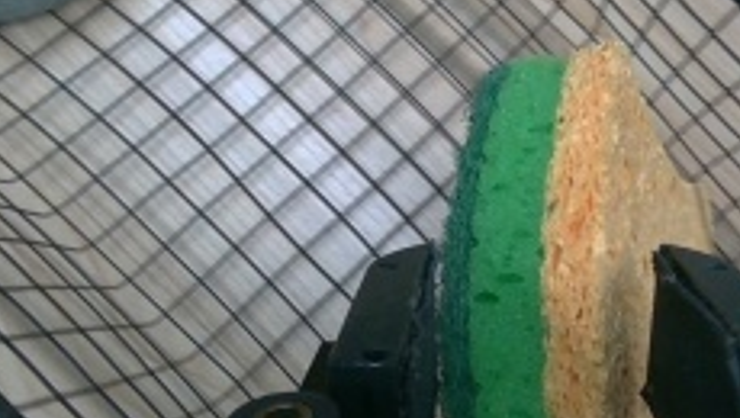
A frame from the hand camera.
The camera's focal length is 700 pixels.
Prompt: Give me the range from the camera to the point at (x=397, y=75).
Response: 206mm.

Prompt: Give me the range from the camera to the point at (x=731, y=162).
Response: 195mm.

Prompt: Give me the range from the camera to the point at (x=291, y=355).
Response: 189mm.

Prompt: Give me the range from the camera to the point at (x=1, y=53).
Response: 212mm.

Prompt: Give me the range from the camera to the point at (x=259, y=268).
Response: 195mm.

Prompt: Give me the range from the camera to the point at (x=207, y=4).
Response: 213mm.

